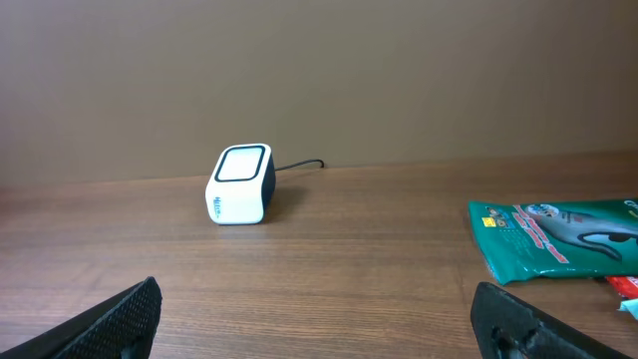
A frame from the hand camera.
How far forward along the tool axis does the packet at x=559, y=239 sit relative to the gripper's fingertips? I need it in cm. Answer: 22.5 cm from the fingertips.
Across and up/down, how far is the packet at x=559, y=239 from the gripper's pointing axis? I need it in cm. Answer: It's 26.8 cm to the right and 13.8 cm down.
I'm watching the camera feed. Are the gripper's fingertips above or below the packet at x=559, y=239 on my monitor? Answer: The gripper's fingertips appear below the packet at x=559, y=239 in the camera image.
